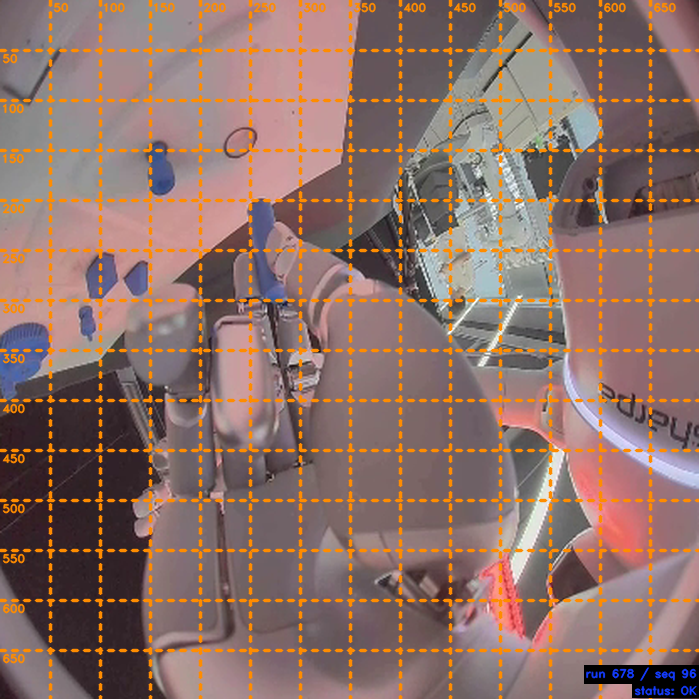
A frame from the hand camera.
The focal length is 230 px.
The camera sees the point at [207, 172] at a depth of 11 cm.
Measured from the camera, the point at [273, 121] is 11 cm away.
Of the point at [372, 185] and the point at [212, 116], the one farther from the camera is the point at [372, 185].
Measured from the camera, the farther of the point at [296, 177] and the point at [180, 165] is the point at [296, 177].
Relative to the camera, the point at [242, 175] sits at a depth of 14 cm.
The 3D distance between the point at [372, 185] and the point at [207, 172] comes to 28 cm.
